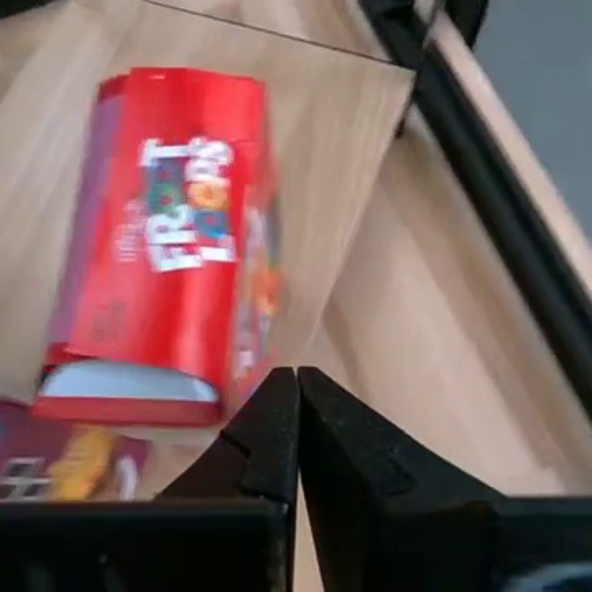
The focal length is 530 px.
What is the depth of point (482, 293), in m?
0.263
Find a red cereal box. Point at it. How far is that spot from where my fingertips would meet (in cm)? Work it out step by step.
Where the fingertips would meet: at (303, 388), depth ~ 10.9 cm
Red cereal box: at (168, 295), depth ~ 9.9 cm
Ahead = object depth - fingertip depth = 9.9 - 10.9 = -1.0 cm
Right of the fingertips ~ -2.6 cm
Down from the fingertips ~ -1.9 cm
Straight-line distance = sqrt(ahead**2 + right**2 + down**2) = sqrt((-1.0)**2 + (-2.6)**2 + (-1.9)**2) = 3.4 cm
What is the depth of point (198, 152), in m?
0.103
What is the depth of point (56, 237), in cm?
24.3
